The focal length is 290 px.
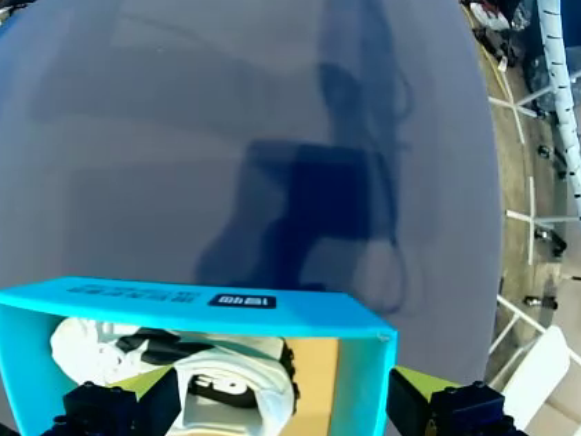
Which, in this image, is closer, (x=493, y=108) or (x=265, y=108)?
(x=265, y=108)

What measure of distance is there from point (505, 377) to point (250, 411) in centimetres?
158.3

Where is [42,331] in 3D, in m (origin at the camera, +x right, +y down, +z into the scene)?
(-0.296, 0.121, 0.233)

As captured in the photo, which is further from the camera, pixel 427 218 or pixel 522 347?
pixel 522 347

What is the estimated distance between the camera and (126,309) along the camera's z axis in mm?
182

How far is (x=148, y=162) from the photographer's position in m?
0.321

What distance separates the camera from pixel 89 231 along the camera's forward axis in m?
0.308

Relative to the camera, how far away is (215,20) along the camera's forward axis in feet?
1.130

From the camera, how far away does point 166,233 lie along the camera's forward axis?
31.4cm

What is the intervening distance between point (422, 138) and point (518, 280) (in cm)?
134.1

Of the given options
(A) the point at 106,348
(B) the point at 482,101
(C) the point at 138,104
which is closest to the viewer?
(A) the point at 106,348

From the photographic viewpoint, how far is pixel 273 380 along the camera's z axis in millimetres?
228

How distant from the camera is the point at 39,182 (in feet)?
1.017

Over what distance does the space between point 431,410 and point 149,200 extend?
336 millimetres

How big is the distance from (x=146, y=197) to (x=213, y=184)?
0.083m

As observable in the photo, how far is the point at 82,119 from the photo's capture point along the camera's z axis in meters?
0.322

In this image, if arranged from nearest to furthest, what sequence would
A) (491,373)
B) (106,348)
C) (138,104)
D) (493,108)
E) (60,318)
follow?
(106,348) → (60,318) → (138,104) → (491,373) → (493,108)

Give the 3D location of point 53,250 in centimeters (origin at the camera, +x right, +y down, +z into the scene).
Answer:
(-32.6, 3.1, 30.3)

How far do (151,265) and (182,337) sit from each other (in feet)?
0.337

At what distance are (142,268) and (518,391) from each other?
3.876 feet

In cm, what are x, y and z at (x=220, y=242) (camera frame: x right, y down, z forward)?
(-7.8, 2.6, 31.6)

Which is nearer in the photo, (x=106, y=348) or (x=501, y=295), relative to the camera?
(x=106, y=348)

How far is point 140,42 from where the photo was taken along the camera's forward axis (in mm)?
336
